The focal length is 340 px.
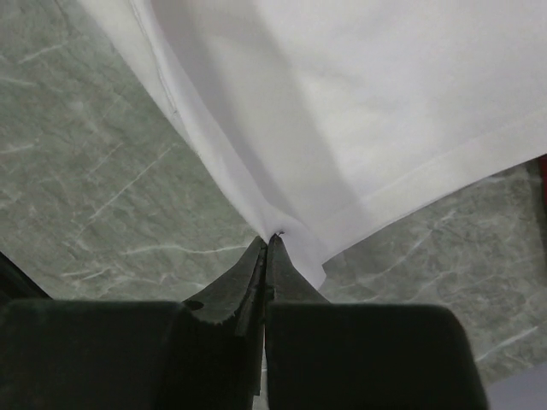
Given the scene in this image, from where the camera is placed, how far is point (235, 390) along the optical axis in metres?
0.065

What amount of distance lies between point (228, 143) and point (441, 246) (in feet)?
0.545

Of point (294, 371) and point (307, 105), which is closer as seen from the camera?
point (294, 371)

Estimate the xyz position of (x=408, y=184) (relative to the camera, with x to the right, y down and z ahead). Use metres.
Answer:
(0.084, -0.012, 0.221)

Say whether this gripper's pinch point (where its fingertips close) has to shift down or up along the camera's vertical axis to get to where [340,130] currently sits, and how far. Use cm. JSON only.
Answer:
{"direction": "up", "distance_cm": 6.4}

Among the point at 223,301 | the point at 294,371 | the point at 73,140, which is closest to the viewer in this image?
the point at 294,371

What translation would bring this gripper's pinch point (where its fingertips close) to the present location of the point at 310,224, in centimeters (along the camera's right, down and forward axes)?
(2.6, -0.4, 8.2)

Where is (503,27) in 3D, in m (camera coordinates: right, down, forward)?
(0.121, -0.095, 0.180)

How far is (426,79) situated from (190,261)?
200 millimetres

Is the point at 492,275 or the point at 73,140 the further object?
the point at 492,275

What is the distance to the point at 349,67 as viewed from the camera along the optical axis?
0.633 ft

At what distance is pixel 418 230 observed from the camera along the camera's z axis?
0.236 m

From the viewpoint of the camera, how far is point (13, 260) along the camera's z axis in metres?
0.256

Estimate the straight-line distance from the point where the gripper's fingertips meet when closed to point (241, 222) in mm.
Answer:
92

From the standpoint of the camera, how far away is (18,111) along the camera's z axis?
21.4 centimetres

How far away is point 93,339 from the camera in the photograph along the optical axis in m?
0.032

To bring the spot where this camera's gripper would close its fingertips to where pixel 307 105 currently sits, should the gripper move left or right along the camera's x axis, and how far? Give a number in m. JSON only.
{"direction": "right", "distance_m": 0.022}

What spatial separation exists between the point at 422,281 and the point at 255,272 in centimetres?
19.4

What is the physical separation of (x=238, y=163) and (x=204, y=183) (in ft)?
0.106

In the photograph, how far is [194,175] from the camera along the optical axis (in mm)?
226

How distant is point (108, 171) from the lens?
227 millimetres

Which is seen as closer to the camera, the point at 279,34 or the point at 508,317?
the point at 279,34

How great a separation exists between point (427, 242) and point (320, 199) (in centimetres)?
8.6

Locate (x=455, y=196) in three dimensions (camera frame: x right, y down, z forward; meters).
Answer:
(0.119, -0.005, 0.226)

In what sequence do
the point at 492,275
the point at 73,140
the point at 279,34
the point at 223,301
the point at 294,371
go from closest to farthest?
the point at 294,371, the point at 223,301, the point at 279,34, the point at 73,140, the point at 492,275

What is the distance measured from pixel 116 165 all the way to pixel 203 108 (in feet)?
0.248

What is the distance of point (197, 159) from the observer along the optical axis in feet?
0.728
